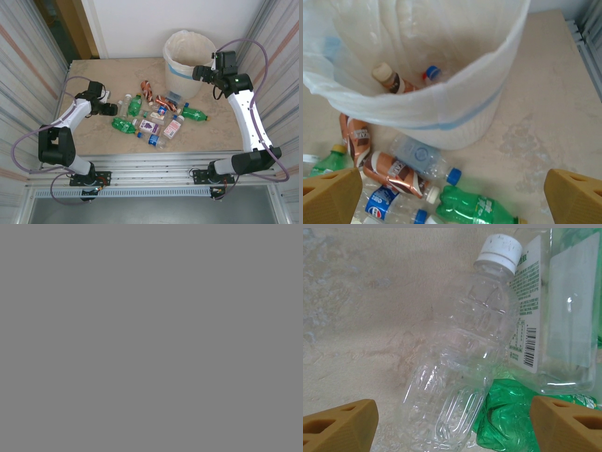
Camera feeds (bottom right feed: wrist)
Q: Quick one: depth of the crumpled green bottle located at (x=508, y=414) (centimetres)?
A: 13.4 cm
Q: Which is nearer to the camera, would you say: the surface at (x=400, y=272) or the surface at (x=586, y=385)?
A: the surface at (x=586, y=385)
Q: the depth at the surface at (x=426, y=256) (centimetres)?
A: 16.6 cm
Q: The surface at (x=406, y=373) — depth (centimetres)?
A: 17.4 cm
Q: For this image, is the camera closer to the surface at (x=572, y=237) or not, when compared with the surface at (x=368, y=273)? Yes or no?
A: yes
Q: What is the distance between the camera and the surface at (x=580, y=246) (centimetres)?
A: 11.7 cm
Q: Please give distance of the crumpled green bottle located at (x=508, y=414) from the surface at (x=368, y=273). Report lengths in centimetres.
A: 16.7 cm
